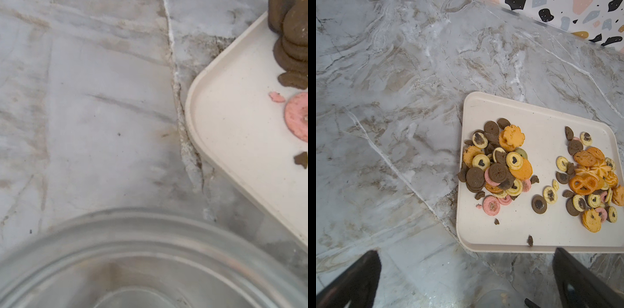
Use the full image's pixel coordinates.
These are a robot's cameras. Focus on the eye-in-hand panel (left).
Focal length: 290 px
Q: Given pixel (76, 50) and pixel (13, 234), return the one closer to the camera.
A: Pixel (13, 234).
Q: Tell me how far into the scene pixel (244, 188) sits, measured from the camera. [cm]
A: About 15.1 cm.
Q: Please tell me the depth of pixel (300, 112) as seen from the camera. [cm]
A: About 17.8 cm.
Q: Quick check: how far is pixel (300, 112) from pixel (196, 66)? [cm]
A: About 6.8 cm.
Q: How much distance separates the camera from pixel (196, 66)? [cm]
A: About 19.6 cm.
